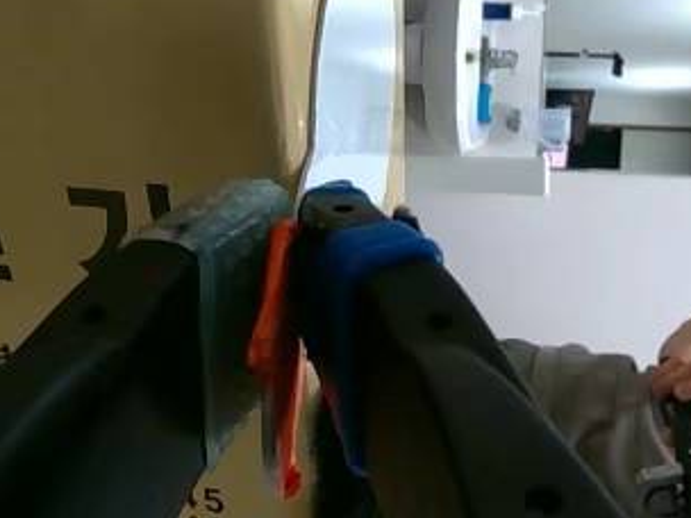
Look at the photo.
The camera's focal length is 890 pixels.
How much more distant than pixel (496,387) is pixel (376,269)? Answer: 2.1 centimeters
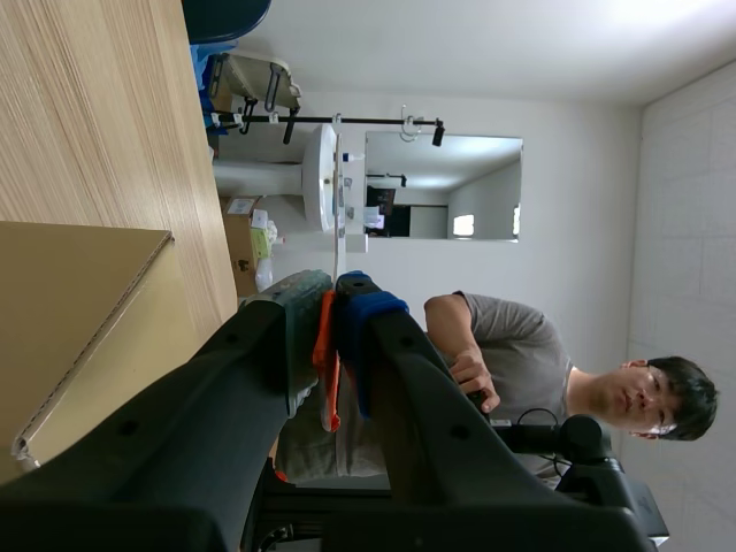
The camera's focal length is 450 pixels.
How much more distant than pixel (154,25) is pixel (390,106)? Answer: 206.4 centimeters
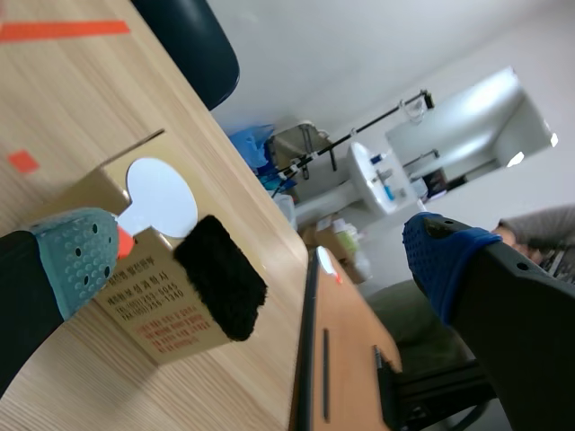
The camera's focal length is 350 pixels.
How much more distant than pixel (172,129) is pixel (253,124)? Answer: 153.7 centimeters
